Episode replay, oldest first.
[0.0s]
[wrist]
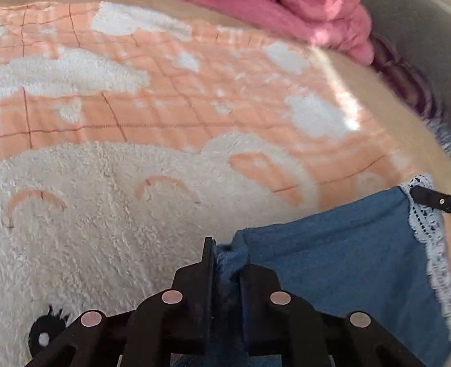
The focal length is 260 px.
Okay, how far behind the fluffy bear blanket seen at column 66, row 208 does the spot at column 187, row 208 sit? Approximately 0.037 m.
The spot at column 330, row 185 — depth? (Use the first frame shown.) 0.257 m.
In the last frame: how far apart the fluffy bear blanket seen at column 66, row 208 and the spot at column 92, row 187 I get 0.024 m.
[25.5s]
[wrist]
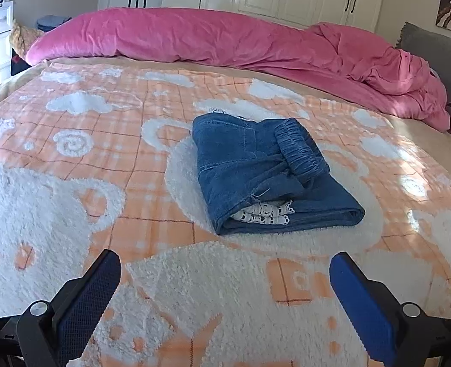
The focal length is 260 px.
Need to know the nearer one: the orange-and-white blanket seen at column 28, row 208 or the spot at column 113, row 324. The spot at column 113, row 324 is nearer.
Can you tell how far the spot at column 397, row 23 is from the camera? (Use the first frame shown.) Roughly 1.032 m from the viewpoint.
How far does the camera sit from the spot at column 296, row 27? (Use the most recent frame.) Approximately 2.391 m.
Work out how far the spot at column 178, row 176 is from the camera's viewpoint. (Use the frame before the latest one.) It's roughly 0.189 m from the lens.
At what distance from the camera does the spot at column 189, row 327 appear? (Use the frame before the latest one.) Approximately 0.068 m.
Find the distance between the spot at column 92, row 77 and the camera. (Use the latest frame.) I'd say 0.555 m.
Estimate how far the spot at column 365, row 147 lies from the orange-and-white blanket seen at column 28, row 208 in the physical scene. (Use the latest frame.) The distance is about 0.589 m.
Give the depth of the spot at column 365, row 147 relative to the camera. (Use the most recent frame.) Somewhere near 0.500 m.
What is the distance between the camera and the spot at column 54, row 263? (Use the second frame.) Depth: 0.182 m.
